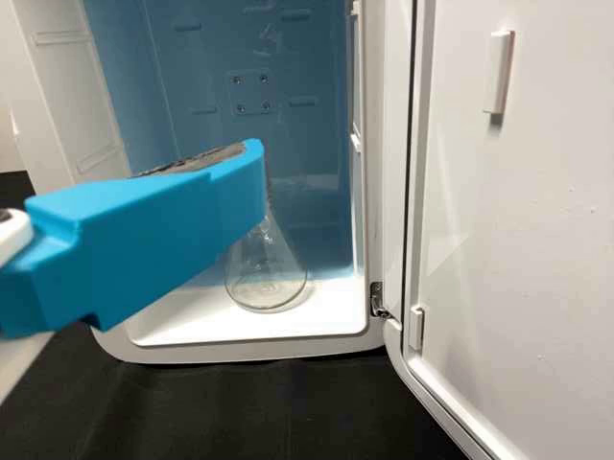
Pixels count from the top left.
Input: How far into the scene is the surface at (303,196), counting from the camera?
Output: 20.5 inches
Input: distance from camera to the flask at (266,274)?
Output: 18.2 inches
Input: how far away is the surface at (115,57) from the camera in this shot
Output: 15.1 inches
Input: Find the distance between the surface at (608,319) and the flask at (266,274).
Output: 13.1 inches
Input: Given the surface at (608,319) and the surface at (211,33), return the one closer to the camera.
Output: the surface at (608,319)
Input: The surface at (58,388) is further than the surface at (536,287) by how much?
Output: 7.4 inches
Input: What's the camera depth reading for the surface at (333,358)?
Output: 15.2 inches
